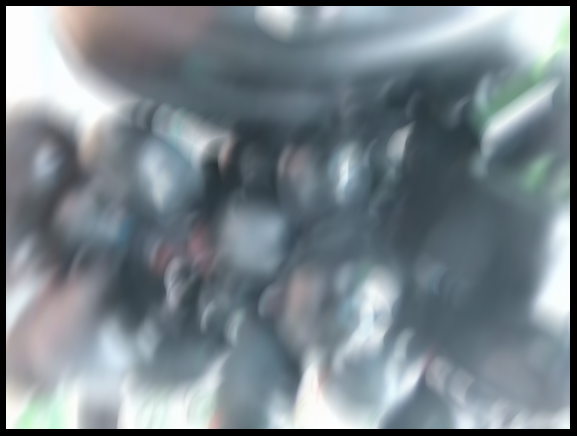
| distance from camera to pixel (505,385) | 5.7 centimetres. |
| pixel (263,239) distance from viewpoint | 7.1 centimetres. |
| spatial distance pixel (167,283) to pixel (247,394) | 3.9 centimetres. |
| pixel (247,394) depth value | 7.4 centimetres. |
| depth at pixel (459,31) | 4.2 centimetres. |
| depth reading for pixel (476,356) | 6.0 centimetres. |
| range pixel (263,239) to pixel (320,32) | 4.6 centimetres. |
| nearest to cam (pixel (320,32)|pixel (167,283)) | Pixel (320,32). |
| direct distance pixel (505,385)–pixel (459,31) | 6.8 centimetres. |
